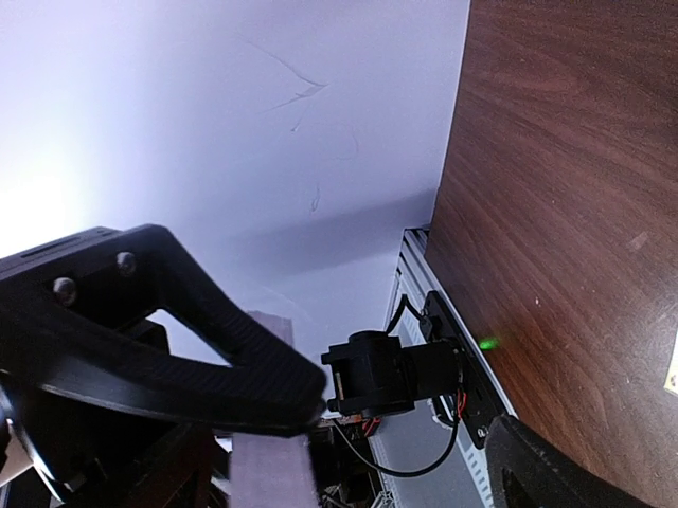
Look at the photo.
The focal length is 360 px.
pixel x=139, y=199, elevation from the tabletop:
38.1 cm
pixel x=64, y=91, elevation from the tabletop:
46.0 cm
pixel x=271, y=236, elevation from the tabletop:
19.9 cm
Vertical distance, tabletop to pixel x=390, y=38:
6.5 cm
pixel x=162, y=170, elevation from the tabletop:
33.9 cm
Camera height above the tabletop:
20.8 cm
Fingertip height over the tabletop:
19.0 cm
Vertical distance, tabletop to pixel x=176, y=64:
30.8 cm
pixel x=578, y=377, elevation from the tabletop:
0.0 cm
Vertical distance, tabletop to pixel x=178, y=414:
22.7 cm
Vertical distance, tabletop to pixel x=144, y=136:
35.7 cm
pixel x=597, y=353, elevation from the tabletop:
0.0 cm
